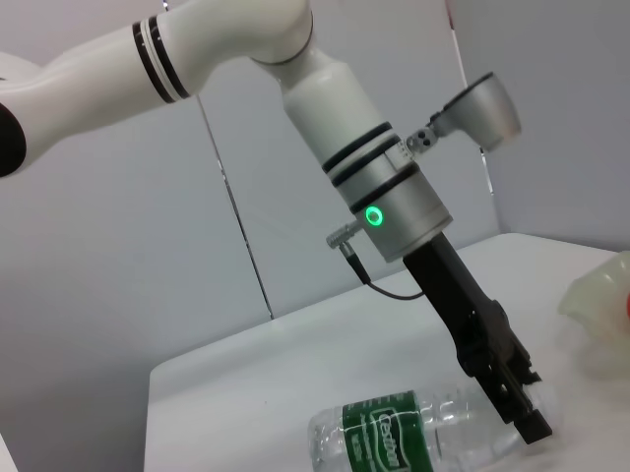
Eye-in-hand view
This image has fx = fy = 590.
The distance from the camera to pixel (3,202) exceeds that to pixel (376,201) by 367 mm.
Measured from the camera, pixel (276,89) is 864 mm away.
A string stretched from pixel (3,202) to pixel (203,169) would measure 259 mm.
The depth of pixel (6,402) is 816 mm.
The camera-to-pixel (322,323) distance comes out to 822 mm.
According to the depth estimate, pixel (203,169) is 852 mm from the camera.
